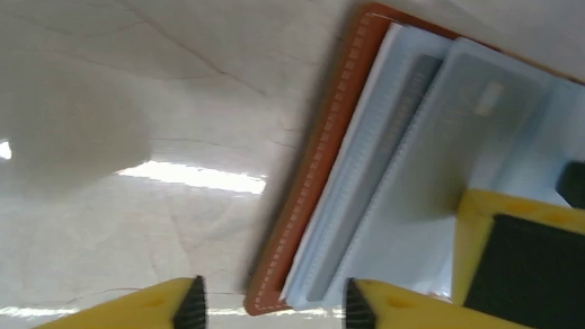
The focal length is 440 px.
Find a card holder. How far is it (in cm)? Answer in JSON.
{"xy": [369, 189], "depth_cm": 13.6}
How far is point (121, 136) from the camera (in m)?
0.107
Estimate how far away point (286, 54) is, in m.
0.115
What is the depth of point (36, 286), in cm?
11.6
